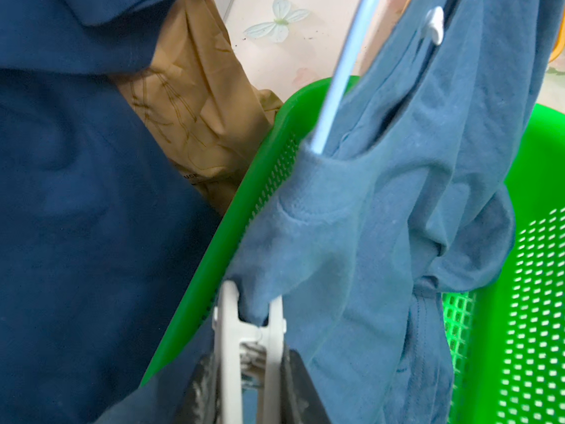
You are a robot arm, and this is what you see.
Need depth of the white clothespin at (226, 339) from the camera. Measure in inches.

The white clothespin at (226, 339) sits 3.5 inches from the camera.

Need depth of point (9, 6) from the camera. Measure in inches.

Point (9, 6) sits 4.8 inches from the camera.

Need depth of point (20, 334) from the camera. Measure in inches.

Point (20, 334) sits 9.9 inches from the camera.

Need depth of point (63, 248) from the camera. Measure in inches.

Point (63, 248) sits 10.4 inches from the camera.

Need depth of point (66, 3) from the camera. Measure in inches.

Point (66, 3) sits 5.3 inches from the camera.

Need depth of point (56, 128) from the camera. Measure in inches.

Point (56, 128) sits 8.0 inches from the camera.

